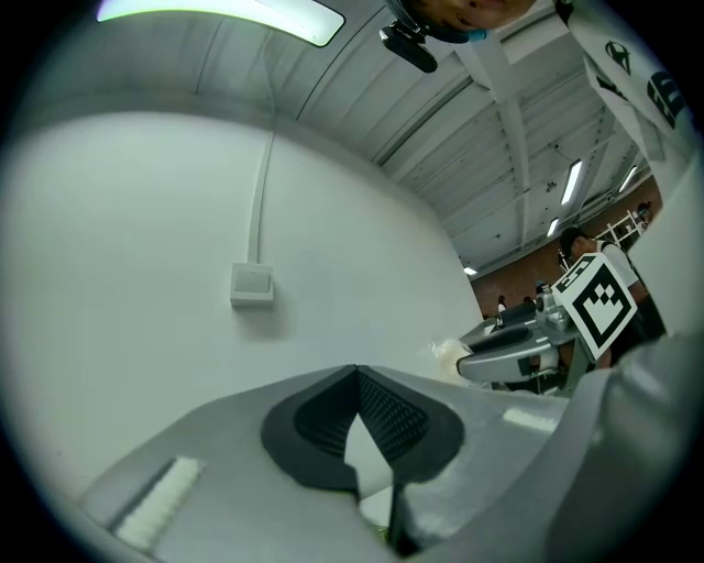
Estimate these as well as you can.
Between pixel column 334, row 218 and pixel column 326, row 416, the lens is nearest to pixel column 326, row 416.
As the crow flies, pixel column 334, row 218 to pixel column 299, row 273 is 294 mm.
The range from the camera to pixel column 322, row 280 is 462 mm.
The estimated distance from pixel column 267, row 224 to pixel column 322, row 280 is 222 mm.
